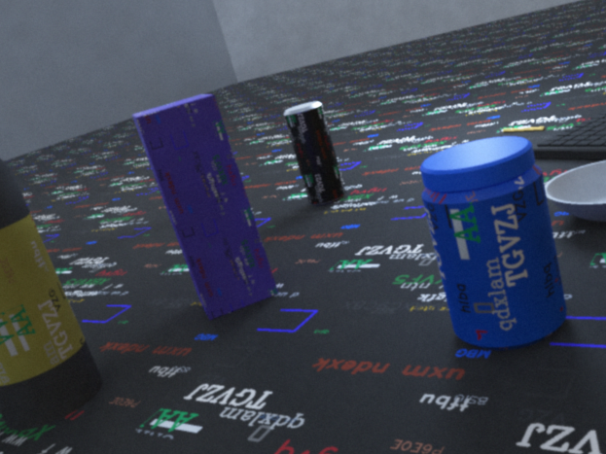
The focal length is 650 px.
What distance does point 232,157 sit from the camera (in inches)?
23.15

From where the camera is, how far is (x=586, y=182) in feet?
2.047

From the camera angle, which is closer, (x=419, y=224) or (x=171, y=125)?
(x=171, y=125)

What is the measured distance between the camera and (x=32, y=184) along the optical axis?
214.4 centimetres

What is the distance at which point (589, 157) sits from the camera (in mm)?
739

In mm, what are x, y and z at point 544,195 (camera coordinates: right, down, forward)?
(150, -19, 396)

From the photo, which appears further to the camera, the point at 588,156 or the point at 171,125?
the point at 588,156

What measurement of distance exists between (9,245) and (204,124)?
0.185 metres

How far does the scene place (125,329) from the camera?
0.656 metres

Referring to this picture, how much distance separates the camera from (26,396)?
0.501 meters

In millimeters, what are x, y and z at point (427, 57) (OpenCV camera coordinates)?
(507, -690, 2636)

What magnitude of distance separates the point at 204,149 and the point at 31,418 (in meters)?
0.253

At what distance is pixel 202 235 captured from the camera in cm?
59.4

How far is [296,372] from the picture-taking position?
0.470 meters

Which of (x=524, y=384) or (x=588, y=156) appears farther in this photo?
(x=588, y=156)

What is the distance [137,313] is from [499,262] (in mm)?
422

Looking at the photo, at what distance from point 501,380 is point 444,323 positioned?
0.093m
